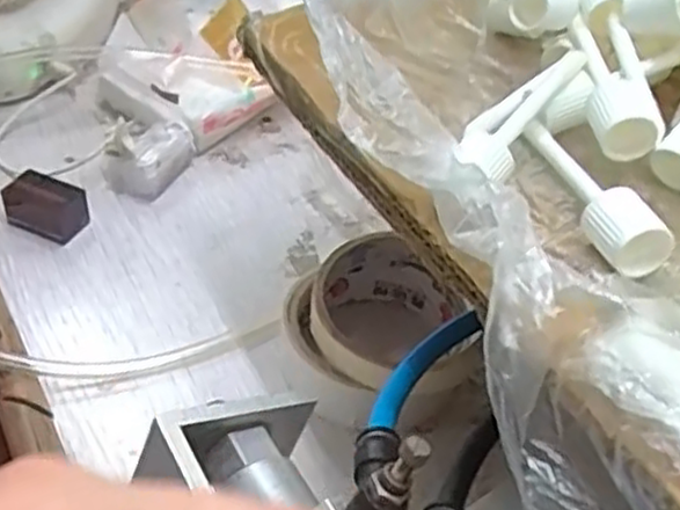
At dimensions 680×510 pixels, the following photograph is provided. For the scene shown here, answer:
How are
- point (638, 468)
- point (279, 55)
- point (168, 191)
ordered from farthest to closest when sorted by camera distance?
point (168, 191)
point (279, 55)
point (638, 468)

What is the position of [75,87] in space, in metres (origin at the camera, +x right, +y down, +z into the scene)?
(-0.174, -0.110, 0.540)

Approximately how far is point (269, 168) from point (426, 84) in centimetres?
21.2

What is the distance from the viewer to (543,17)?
298mm

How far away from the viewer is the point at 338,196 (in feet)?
1.611

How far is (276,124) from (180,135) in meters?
0.087

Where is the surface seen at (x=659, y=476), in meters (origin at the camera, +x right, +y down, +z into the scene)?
(0.071, 0.049, 0.184)

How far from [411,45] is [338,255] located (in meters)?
0.124

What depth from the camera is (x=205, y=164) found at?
1.651ft

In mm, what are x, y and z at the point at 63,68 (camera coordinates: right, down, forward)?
(-178, -119, 528)

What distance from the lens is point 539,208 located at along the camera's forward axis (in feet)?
0.845

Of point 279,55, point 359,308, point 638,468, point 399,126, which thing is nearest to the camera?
point 638,468

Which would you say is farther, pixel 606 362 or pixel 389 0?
pixel 389 0

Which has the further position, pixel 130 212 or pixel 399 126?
pixel 130 212

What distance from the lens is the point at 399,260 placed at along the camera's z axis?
409 millimetres

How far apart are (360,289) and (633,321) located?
22.9cm

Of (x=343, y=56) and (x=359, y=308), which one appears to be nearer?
(x=343, y=56)

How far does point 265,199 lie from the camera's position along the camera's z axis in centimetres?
48.2

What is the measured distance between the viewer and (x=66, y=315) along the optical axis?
41.1cm

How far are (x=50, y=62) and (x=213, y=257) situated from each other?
0.601ft

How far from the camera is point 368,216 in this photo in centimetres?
47.0

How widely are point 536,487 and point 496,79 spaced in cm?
16.0

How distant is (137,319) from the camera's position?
1.342 ft
